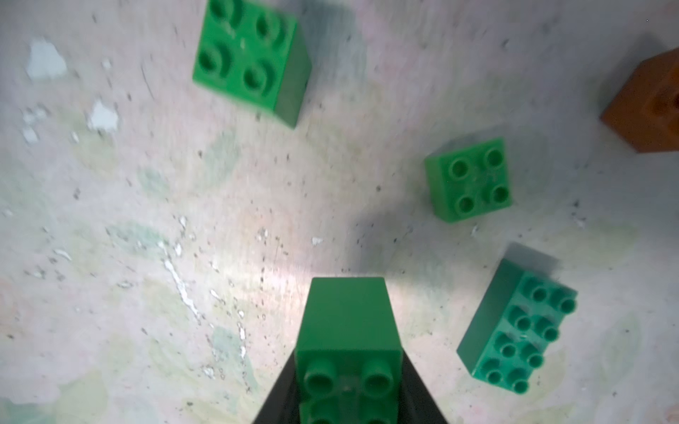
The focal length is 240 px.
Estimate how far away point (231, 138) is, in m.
0.128
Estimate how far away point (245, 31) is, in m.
0.088
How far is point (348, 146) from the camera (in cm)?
12.9
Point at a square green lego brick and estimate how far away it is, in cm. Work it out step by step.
Pixel: (468, 178)
Edge pixels: (462, 149), (477, 215)
Size in pixels = √((477 − 462)² + (215 − 149)²) = 68 px
Real size ≈ 3.1 cm
Depth = focal length × real size ÷ size in pixels = 240 × 3.1 ÷ 68 = 10.9 cm
